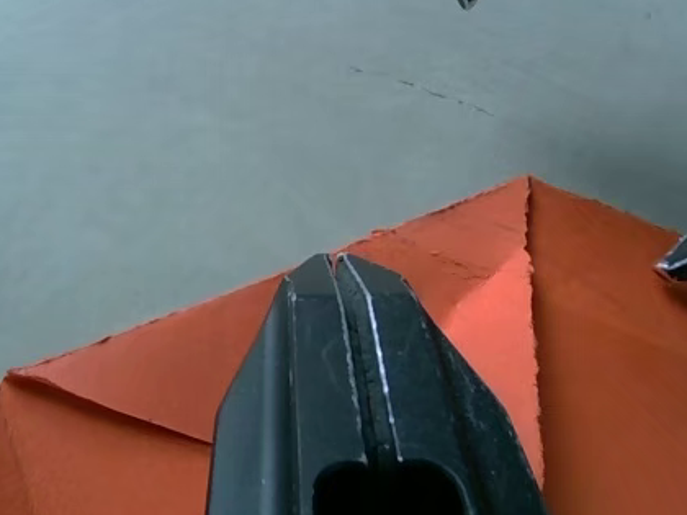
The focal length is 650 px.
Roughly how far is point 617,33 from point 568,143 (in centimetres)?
4.6

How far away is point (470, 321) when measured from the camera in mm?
106

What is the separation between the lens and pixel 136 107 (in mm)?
122

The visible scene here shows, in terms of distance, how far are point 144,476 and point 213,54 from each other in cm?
8.8

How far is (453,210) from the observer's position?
0.124 meters

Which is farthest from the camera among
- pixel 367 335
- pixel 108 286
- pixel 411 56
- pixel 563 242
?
pixel 411 56

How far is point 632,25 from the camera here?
6.73 inches

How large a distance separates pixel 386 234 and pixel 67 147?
6.0cm

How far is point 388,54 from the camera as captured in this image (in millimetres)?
146

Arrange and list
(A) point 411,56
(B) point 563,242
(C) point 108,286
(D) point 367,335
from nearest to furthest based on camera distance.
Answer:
(D) point 367,335, (C) point 108,286, (B) point 563,242, (A) point 411,56

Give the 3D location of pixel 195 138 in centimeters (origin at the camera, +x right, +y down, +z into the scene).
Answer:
(-2.8, -2.3, 12.1)

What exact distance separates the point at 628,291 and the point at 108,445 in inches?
3.49

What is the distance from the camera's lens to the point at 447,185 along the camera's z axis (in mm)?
128

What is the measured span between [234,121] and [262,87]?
12mm

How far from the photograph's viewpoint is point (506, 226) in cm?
12.1

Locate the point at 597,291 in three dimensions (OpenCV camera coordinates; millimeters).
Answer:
(43, 6, 115)

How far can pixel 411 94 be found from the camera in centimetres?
14.1

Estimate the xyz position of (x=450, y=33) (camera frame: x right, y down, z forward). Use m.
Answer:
(0.025, -0.054, 0.155)

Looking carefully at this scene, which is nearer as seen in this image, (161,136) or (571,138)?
(161,136)

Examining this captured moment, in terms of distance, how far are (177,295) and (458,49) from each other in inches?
3.60

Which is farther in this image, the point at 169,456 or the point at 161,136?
the point at 161,136

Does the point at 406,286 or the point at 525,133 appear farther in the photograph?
the point at 525,133

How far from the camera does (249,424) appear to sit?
0.213ft
